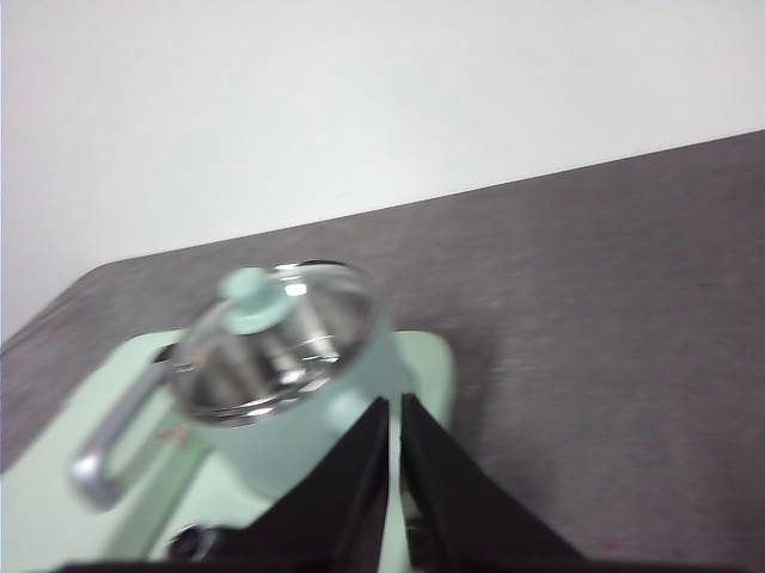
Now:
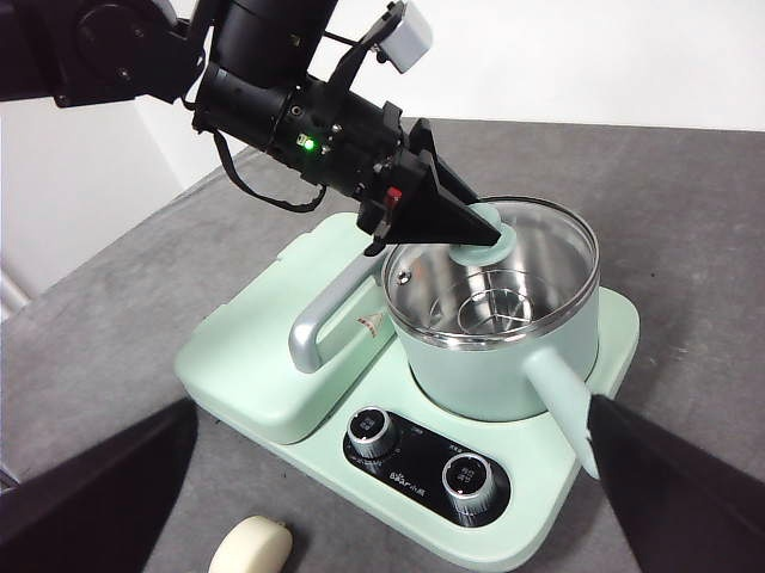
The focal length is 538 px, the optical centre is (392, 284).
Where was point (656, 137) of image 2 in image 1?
[434, 206]
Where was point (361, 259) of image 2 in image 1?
[148, 369]
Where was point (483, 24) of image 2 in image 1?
[258, 142]
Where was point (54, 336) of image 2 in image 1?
out of view
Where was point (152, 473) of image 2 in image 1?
on the gripper
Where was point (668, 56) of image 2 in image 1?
[421, 137]
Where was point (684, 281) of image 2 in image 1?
[484, 311]
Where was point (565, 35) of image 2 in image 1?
[332, 137]
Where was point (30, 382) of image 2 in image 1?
out of view
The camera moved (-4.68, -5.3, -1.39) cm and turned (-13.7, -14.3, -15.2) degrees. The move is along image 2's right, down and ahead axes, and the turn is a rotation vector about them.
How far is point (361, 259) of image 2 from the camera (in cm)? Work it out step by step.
Same point in image 1: (148, 369)
Lens distortion: small
With the camera's turn undone = (148, 369) rotated by (13.7, 14.3, 15.2) degrees = (299, 194)
Parallax in y = 194 - 259 = -65 px
Pixels from centre = 194 - 284 = -90 px
Depth = (focal length × move down - pixels from centre × move ahead) / parallax = (538 × (-5.3) - (-90) × (-1.39)) / (-65) = (-2851.4 - 125.1) / (-65) = -2976.5 / (-65) = 45.8 cm
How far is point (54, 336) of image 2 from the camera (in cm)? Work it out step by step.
Same point in image 1: out of view, so can't triangulate
Depth ≈ 73.5 cm
